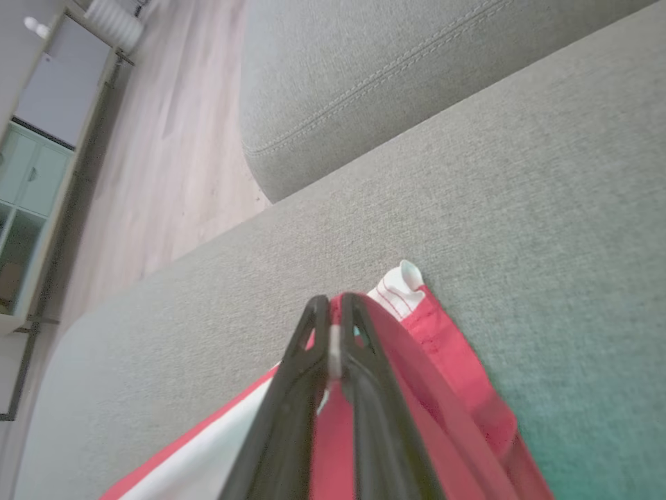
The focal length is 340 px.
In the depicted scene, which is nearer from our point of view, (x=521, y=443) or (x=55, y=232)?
(x=521, y=443)

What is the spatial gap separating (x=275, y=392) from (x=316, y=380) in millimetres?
10

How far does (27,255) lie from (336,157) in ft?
6.904

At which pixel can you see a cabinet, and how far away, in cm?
(16, 207), 166.7 cm

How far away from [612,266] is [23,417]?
2344 millimetres

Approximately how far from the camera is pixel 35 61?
192.4 cm

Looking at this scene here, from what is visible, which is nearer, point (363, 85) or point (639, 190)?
point (639, 190)

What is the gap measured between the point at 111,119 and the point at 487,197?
2937 millimetres

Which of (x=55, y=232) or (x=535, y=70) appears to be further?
(x=55, y=232)

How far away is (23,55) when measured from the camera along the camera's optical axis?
2174mm

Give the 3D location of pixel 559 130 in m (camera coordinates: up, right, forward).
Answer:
(0.052, 0.100, 0.154)

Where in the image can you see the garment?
(441,362)

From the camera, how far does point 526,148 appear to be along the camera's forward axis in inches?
6.28

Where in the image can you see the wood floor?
[177, 139]

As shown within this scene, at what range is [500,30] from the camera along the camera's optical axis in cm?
26.5

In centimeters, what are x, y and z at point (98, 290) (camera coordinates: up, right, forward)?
(-18.3, -105.9, 150.7)

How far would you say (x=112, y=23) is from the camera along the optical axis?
2.502 m

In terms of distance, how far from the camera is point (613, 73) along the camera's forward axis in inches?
6.00

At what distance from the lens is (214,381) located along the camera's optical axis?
0.218m

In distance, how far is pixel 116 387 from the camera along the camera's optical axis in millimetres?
303
